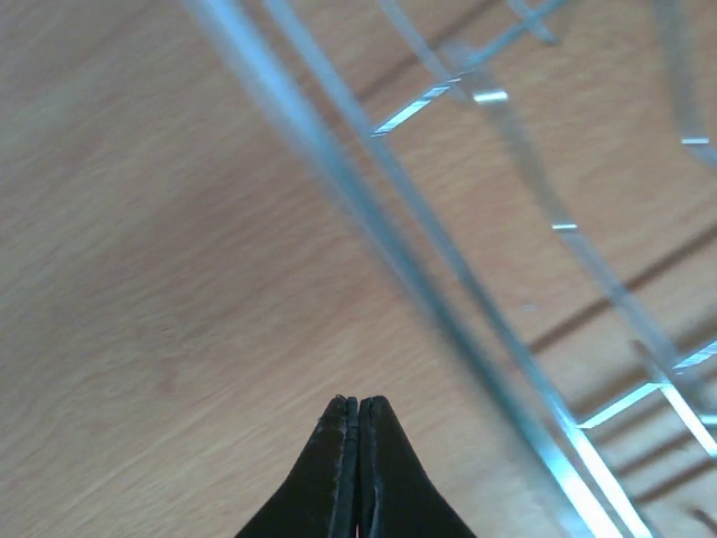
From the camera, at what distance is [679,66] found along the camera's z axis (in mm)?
149

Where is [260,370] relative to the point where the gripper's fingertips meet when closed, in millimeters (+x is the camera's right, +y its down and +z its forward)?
(-37, 7, 74)

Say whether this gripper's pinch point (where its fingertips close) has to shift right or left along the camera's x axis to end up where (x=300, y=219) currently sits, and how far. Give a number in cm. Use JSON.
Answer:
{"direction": "left", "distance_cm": 2.1}

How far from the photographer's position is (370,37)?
16.3cm

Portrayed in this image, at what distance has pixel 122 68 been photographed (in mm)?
175

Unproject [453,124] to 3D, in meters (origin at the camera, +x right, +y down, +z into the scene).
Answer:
(0.036, -0.051, 0.159)

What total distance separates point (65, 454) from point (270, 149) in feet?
0.50

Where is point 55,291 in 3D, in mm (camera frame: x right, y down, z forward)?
(-124, 11, 180)

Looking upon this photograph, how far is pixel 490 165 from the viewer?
0.16 meters

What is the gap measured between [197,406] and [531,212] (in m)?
0.15

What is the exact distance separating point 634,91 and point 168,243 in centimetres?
18.0

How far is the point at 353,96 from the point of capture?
164mm

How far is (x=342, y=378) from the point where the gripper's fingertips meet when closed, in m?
0.07

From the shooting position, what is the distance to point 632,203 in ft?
0.50

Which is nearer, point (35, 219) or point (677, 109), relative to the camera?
point (677, 109)

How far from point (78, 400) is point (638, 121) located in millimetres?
239

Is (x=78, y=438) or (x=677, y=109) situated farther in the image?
(x=78, y=438)

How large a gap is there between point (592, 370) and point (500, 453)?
44mm

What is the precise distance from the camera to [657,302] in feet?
0.49

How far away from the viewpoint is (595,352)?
6.05 inches

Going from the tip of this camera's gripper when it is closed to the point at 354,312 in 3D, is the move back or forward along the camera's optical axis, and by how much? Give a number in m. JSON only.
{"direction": "forward", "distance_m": 0.069}

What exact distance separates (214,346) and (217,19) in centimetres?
12.8

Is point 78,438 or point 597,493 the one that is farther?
point 78,438

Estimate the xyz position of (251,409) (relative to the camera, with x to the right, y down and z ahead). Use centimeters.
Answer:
(-4.0, 5.6, 17.0)

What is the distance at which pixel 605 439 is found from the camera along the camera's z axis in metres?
0.15
